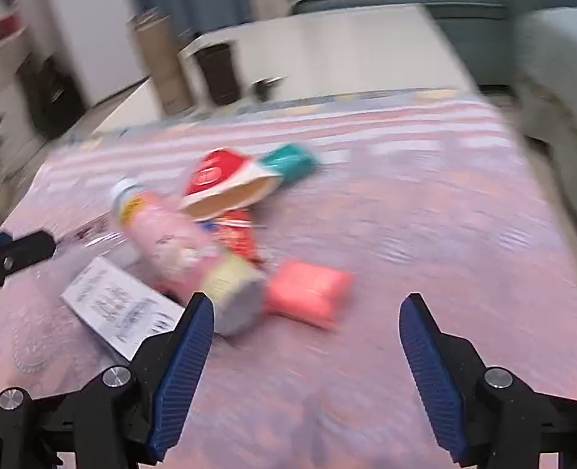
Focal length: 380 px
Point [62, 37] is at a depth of 171.6 cm.
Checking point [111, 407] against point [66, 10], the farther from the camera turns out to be point [66, 10].
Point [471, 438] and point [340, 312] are 20.5 cm apart.
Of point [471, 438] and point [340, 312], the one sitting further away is point [340, 312].
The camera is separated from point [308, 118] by 48.3 cm.
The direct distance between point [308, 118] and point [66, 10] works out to 205.4 cm.
